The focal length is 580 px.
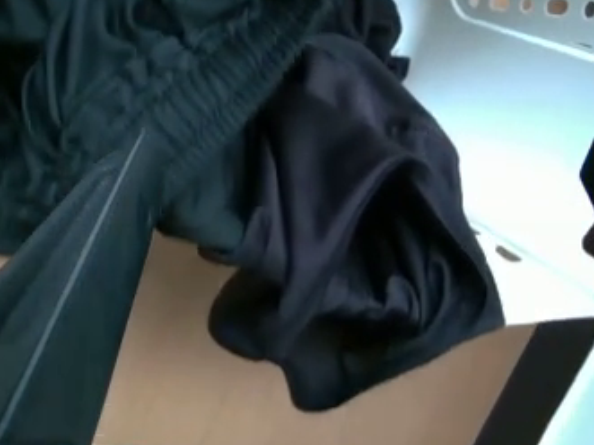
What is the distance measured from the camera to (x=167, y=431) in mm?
703

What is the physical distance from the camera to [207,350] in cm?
68.1

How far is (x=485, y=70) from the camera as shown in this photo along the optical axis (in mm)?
520

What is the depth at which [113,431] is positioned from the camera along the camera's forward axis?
67.6 centimetres

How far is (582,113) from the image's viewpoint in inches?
16.69

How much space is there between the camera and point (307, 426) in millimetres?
776

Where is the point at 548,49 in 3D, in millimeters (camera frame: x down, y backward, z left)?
(-145, -469, -211)

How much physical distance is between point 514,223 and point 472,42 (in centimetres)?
22.0

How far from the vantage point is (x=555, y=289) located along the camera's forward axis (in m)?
0.38

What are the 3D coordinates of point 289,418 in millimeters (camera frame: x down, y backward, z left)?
(249, -758, 8)

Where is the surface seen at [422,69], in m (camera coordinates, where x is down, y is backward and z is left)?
(-0.156, -0.579, -0.128)

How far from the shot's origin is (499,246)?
1.372 ft

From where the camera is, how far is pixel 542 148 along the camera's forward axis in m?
0.44
